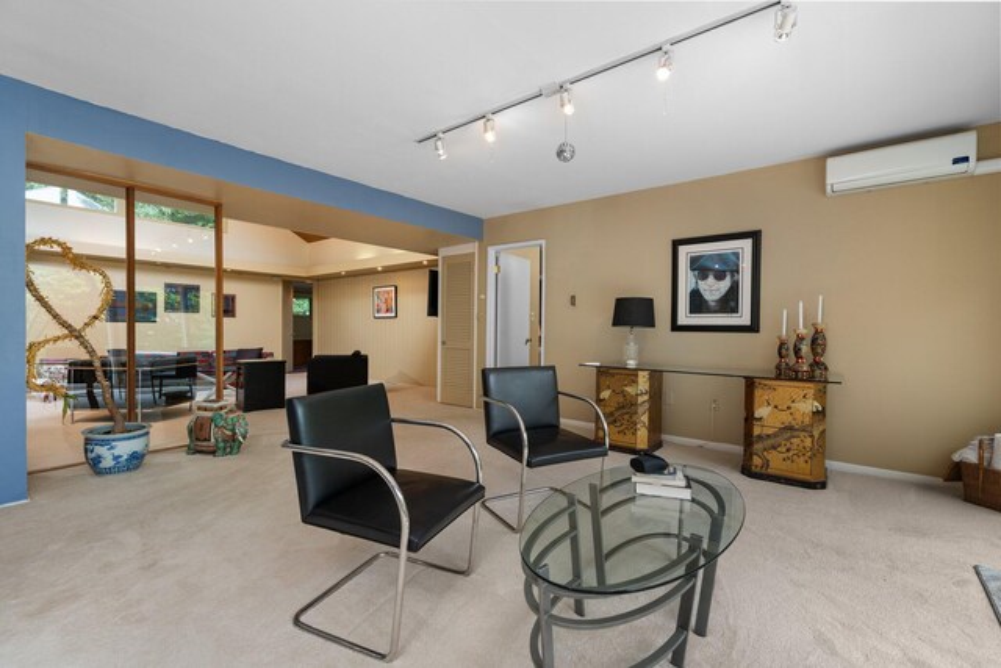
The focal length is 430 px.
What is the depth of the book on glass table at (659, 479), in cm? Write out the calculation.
Endpoints: (631, 475), (687, 479)
Real span ≈ 23.8 cm
Apparent span = √((687 - 631)² + (479 - 475)²) = 56 px
Distance = focal length · real span / apparent span = 430 · 23.8 / 56 = 182.8 cm
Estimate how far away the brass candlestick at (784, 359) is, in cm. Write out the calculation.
Endpoints: (783, 334), (783, 379)
Real span ≈ 35.1 cm
Apparent span = 379 - 334 = 45 px
Distance = focal length · real span / apparent span = 430 · 35.1 / 45 = 335.4 cm
